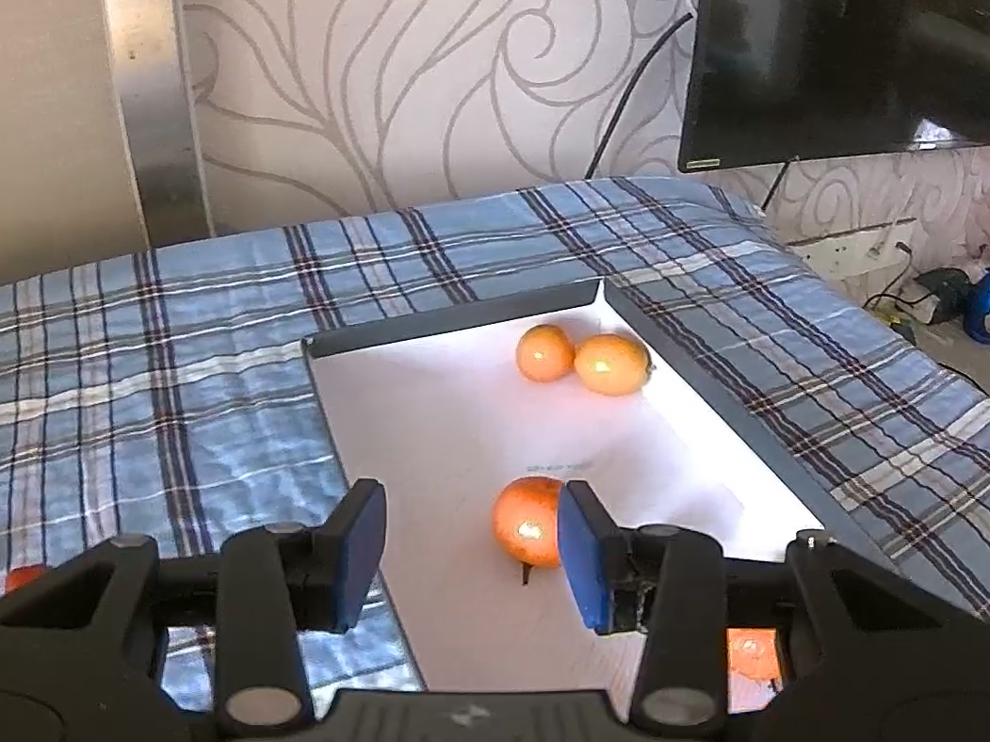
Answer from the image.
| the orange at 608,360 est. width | 3.9 cm |
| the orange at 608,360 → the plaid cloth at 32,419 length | 32.1 cm |
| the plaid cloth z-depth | 34.2 cm |
